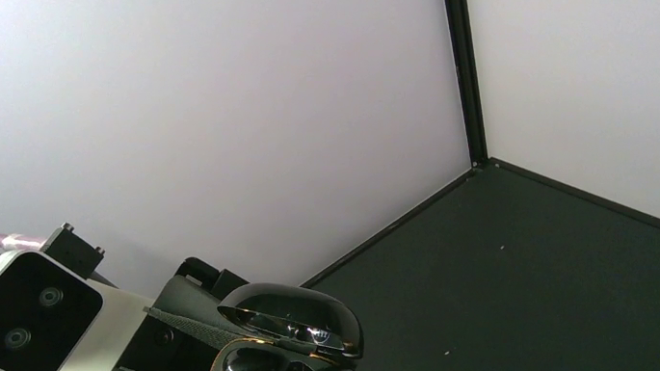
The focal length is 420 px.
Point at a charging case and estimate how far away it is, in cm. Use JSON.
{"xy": [300, 324], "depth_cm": 13.2}
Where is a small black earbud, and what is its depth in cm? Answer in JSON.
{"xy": [251, 364], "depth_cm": 13.7}
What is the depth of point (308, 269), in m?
0.868
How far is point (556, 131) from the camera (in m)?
0.761
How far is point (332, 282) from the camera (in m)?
0.801
